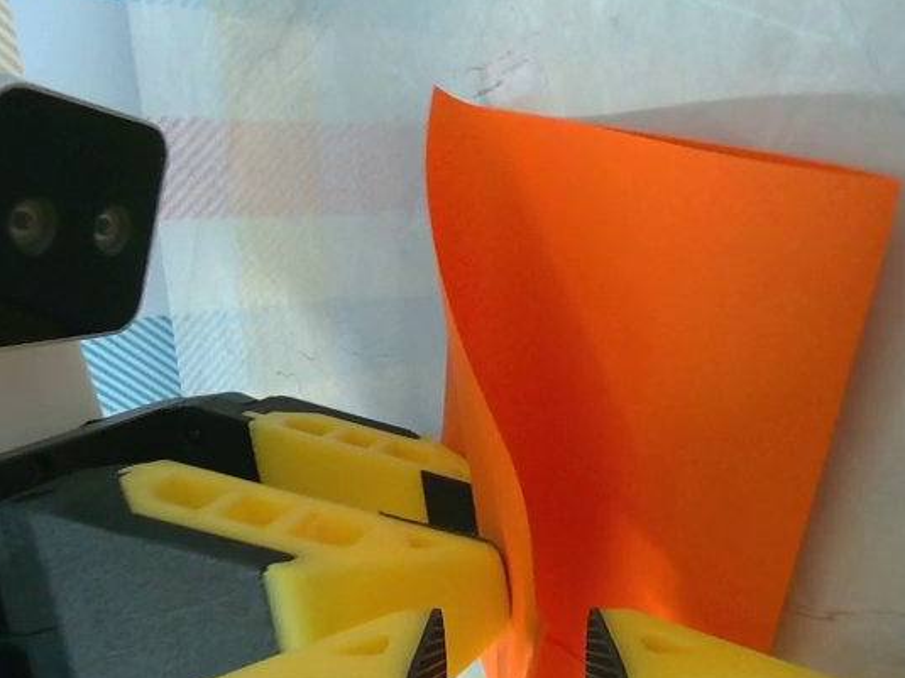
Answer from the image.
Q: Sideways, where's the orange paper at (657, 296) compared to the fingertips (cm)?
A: 1.9 centimeters to the right
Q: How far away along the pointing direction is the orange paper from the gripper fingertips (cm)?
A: Approx. 2.0 centimeters
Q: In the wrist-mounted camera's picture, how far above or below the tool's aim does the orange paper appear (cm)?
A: 4.4 centimeters up
